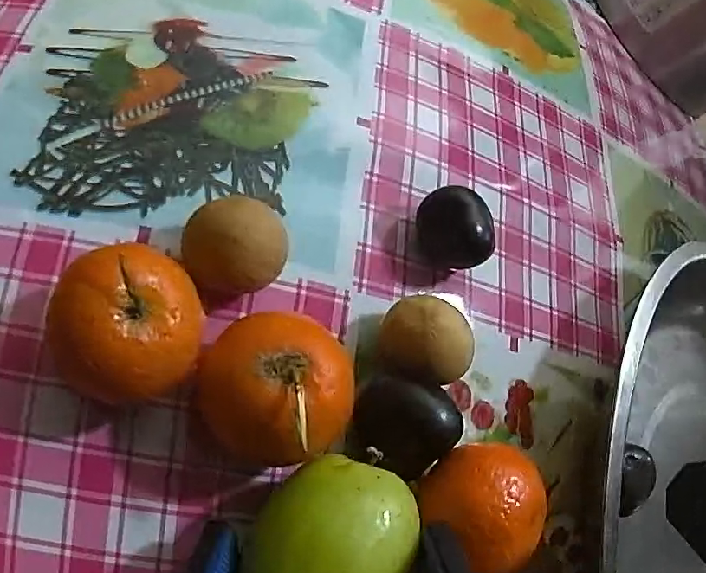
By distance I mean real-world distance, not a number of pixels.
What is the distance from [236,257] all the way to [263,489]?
60 millimetres

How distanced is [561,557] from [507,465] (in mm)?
70

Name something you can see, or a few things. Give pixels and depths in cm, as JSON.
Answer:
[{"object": "green apple", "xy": [328, 558], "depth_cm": 9.6}]

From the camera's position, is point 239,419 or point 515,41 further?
point 515,41

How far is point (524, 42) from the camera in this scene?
24.1cm

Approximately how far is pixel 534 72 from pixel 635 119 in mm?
81

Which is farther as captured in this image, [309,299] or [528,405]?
[528,405]

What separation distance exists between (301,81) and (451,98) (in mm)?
63

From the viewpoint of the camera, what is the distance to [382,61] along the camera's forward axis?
7.62 inches

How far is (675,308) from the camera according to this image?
0.708 feet

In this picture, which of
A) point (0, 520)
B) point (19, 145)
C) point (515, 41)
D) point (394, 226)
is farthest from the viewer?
point (515, 41)

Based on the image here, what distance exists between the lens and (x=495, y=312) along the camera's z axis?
7.02 inches

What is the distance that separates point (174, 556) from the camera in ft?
0.38

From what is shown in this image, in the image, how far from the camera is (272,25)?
0.587ft

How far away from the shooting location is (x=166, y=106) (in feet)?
0.50

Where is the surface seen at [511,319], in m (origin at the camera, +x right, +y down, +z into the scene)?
(0.055, 0.010, 0.180)

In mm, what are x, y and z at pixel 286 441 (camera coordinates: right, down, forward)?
(-14, 32, 108)

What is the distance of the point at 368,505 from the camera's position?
0.10 meters
